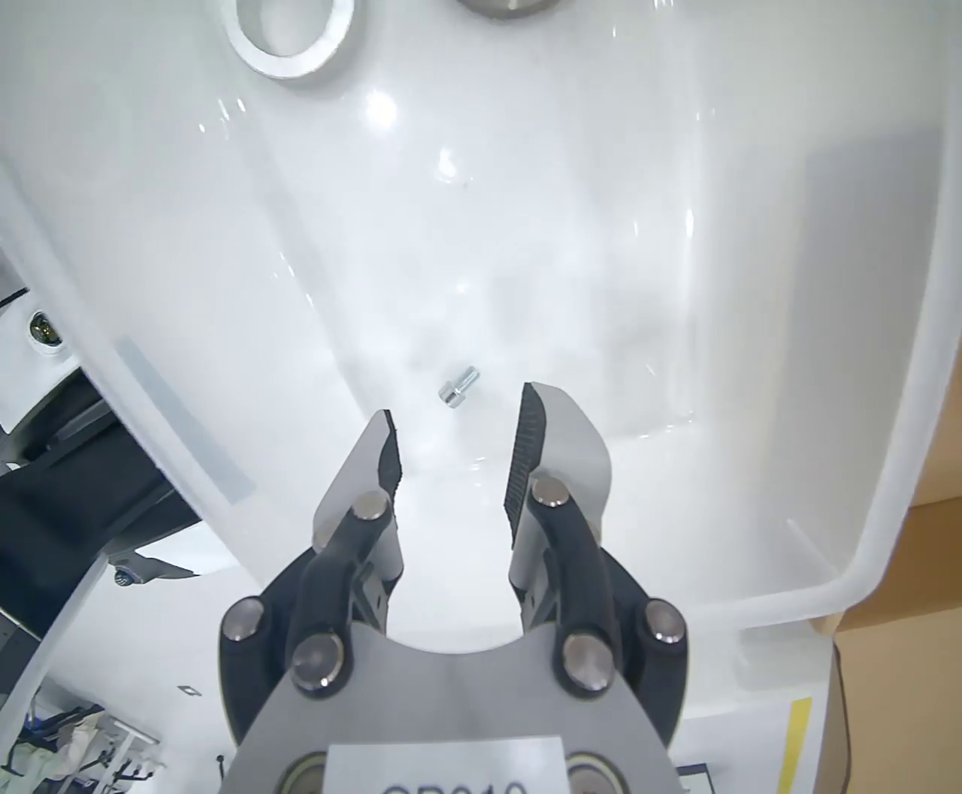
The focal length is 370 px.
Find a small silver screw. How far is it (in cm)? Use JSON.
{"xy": [458, 386], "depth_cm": 19.8}
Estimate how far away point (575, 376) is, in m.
0.189
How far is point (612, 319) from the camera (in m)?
0.173
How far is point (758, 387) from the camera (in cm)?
15.1
